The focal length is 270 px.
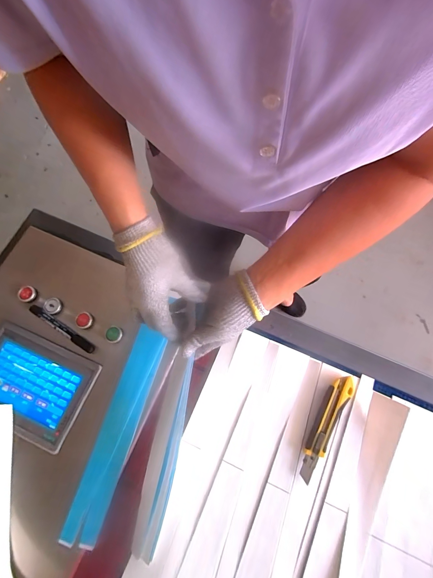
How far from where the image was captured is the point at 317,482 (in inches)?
16.57

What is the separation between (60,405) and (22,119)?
1.798 metres

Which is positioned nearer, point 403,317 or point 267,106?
point 267,106

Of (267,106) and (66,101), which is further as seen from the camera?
(66,101)

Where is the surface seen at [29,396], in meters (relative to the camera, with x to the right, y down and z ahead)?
(-0.312, 0.180, 0.455)

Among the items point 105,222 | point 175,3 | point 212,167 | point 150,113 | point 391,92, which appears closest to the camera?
point 175,3

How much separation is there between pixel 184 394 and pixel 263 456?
180 mm

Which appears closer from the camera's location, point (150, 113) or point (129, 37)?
point (129, 37)

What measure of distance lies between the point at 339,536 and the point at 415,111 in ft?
1.768

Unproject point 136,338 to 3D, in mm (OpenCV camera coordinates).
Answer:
(-137, 85, 469)

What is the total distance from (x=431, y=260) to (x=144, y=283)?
4.946 feet

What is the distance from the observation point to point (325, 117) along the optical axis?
0.183 meters

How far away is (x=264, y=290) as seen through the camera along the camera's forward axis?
332 millimetres

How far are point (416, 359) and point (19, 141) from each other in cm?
228.4

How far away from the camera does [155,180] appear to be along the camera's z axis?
1.325 feet

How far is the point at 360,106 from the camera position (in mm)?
171

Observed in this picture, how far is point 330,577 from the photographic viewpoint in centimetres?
39.5

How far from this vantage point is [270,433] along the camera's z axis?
1.457 feet

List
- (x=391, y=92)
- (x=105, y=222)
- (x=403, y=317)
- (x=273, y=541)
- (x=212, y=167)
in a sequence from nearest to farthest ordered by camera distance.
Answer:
(x=391, y=92) → (x=212, y=167) → (x=273, y=541) → (x=403, y=317) → (x=105, y=222)

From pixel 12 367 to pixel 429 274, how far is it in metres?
1.591

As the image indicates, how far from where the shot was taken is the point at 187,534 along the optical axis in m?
0.402

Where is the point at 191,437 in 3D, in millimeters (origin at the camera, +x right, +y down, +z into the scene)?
(-40, 237, 438)

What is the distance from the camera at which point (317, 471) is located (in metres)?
0.423
